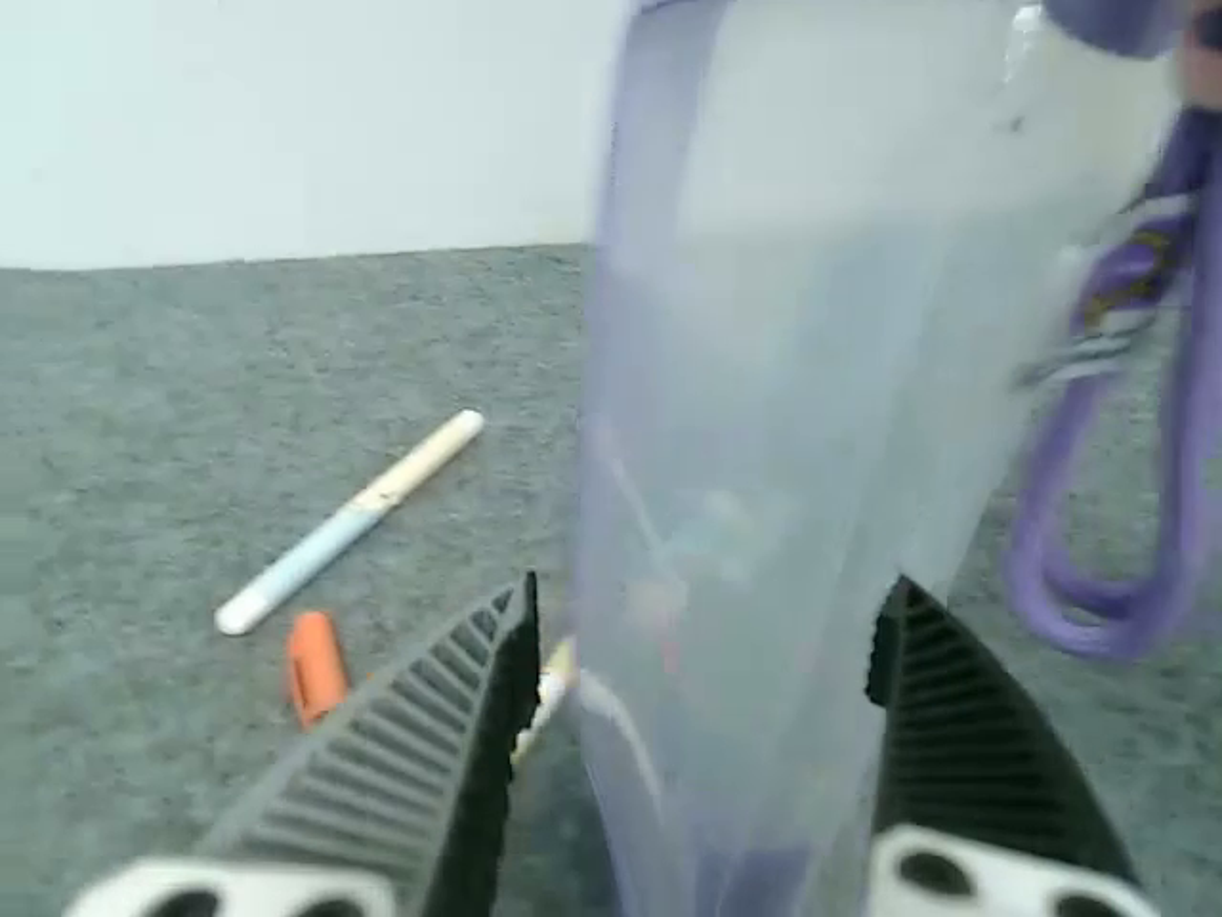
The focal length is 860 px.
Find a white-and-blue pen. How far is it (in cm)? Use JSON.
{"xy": [273, 587], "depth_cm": 30.0}
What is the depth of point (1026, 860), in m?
0.075
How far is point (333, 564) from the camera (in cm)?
32.2
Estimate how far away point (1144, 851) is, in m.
0.279
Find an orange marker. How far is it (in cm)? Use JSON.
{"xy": [316, 663], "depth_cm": 27.8}
